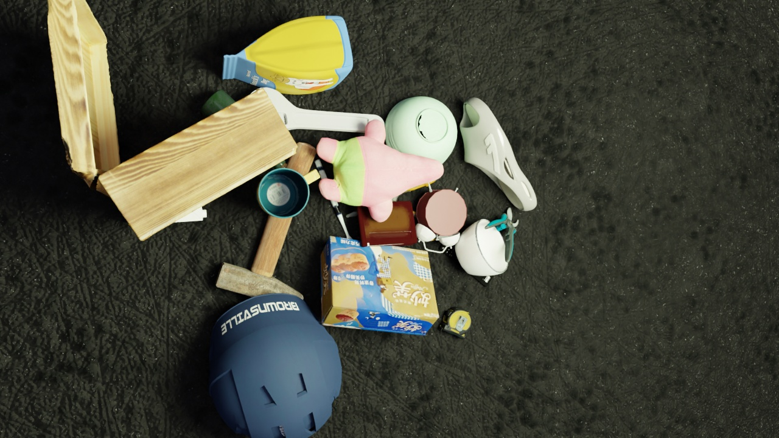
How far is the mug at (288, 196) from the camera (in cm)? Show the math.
Opposite edges: (261, 178), (319, 178)
True span parallel to the image plane ≈ 10.0 cm
Span in the image = 319 - 261 = 58 px
Focal length ≈ 560 px
Distance from the camera = focal length · true span / span in the image = 560 · 10.0 / 58 = 96.6 cm
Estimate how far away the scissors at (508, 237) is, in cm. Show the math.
Opposite edges: (487, 223), (510, 260)
True span parallel to the image plane ≈ 8.9 cm
Span in the image = √((510 - 487)² + (260 - 223)²) = 44 px
Distance from the camera = focal length · true span / span in the image = 560 · 8.9 / 44 = 113.3 cm
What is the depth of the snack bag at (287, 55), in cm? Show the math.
Opposite edges: (222, 73), (351, 49)
True span parallel to the image plane ≈ 22.6 cm
Span in the image = √((351 - 222)² + (73 - 49)²) = 131 px
Distance from the camera = focal length · true span / span in the image = 560 · 22.6 / 131 = 96.6 cm
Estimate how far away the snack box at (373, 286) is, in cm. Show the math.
Opposite edges: (321, 286), (434, 286)
True span parallel to the image plane ≈ 21.1 cm
Span in the image = 434 - 321 = 113 px
Distance from the camera = focal length · true span / span in the image = 560 · 21.1 / 113 = 104.6 cm
